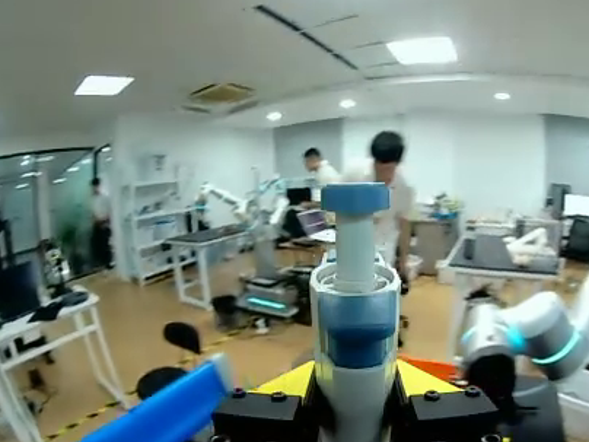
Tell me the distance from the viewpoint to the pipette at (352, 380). 0.3 ft
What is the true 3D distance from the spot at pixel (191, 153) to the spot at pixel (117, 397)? 13.9 ft
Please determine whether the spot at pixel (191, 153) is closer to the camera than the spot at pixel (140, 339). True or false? False
